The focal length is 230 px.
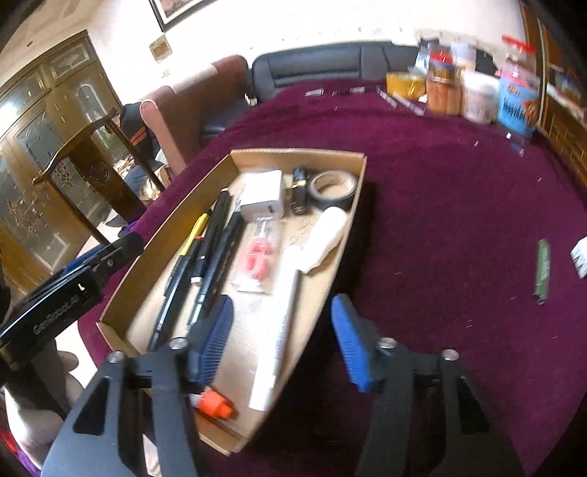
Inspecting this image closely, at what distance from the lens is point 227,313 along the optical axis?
104mm

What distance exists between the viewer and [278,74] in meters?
1.261

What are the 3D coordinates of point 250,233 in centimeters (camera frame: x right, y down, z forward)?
(-3.6, -0.9, 25.0)

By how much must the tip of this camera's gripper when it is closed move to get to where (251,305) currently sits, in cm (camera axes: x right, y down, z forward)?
(-2.9, 2.1, 6.5)

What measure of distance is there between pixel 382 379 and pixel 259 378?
0.372 ft

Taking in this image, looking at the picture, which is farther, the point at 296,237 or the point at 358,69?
the point at 358,69

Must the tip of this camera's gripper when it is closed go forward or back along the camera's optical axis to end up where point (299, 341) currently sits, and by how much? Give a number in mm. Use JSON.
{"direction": "forward", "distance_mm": 36}

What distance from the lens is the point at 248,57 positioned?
1.401 meters

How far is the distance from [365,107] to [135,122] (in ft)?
4.938

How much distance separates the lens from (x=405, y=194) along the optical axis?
0.229m

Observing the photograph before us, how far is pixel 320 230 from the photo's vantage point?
7.88 inches

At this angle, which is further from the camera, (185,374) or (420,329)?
(420,329)

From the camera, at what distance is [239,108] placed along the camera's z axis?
1.336 metres

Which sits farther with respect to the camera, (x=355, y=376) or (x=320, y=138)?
(x=320, y=138)

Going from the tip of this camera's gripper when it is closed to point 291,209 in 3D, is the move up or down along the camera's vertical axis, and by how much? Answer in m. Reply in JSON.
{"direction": "up", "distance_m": 0.070}

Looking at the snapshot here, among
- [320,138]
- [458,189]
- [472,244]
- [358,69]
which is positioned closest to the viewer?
[472,244]

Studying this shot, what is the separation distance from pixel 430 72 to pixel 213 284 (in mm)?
537

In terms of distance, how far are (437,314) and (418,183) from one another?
0.163 meters

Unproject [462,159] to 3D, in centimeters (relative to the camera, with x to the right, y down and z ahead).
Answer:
(26.8, -12.1, 24.0)

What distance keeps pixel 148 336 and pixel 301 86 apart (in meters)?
0.768

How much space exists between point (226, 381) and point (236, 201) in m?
0.220

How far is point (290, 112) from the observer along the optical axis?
45.9cm

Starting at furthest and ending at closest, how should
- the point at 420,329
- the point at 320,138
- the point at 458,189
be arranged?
the point at 320,138, the point at 458,189, the point at 420,329

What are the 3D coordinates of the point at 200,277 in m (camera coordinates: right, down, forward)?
(-0.081, 0.036, 0.212)

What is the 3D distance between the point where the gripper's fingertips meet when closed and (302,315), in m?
0.056

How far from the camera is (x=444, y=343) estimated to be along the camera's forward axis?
12.8cm

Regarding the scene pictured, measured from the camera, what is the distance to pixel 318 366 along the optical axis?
15.0 cm
